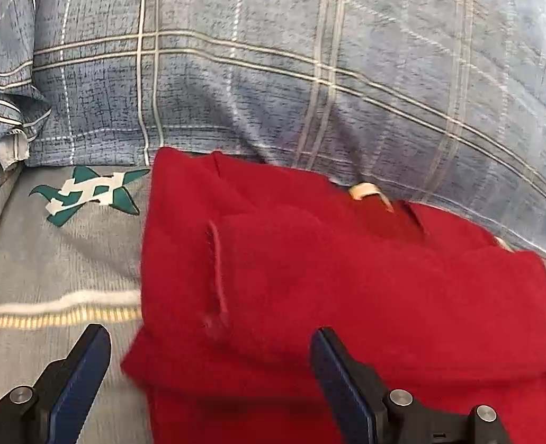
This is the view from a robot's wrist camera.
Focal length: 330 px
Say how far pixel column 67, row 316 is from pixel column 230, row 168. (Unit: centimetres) 15.8 centimetres
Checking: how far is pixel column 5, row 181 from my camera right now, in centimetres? 21.2 centimetres
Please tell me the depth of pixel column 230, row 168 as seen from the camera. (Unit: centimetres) 24.8 centimetres
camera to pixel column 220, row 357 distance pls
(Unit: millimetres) 122 millimetres
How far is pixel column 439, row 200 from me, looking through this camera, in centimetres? 33.9 centimetres
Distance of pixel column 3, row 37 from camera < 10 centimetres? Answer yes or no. No
